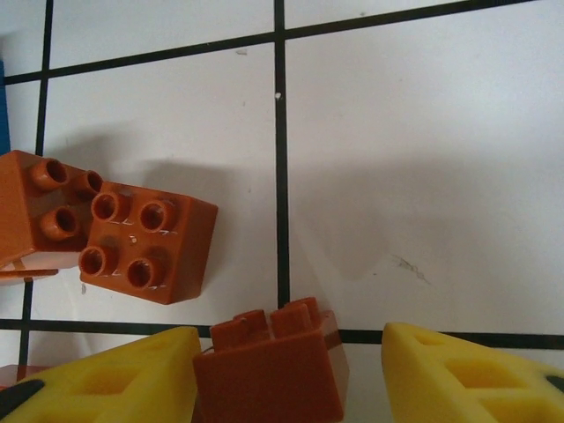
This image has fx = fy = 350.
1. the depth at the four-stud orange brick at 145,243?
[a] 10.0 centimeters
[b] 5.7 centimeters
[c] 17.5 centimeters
[a]
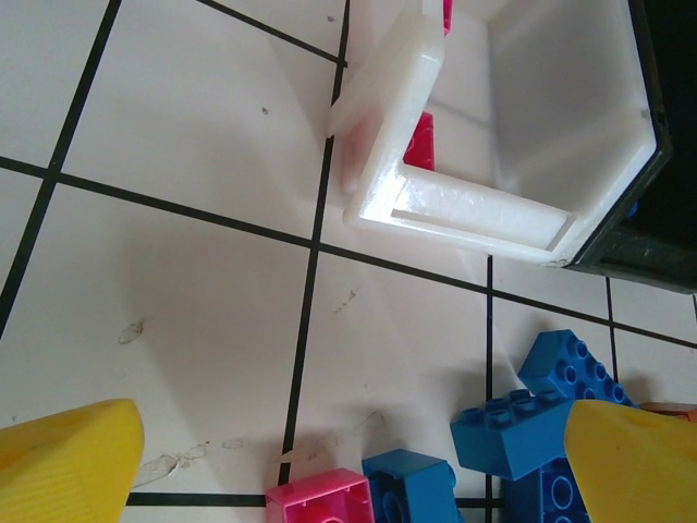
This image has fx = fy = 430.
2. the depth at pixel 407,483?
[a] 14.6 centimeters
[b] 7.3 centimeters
[a]
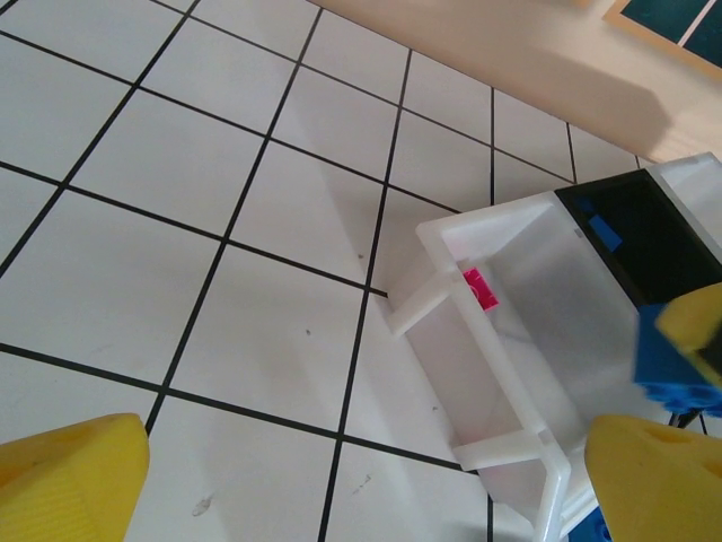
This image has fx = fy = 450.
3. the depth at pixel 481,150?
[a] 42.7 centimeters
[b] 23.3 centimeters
[a]
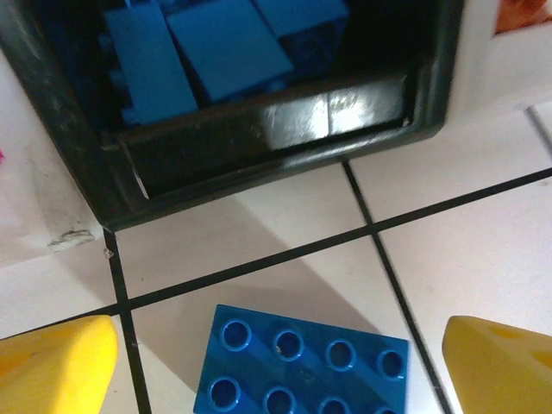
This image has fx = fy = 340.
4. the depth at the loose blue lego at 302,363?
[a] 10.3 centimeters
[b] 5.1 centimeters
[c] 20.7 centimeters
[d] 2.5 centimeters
[a]
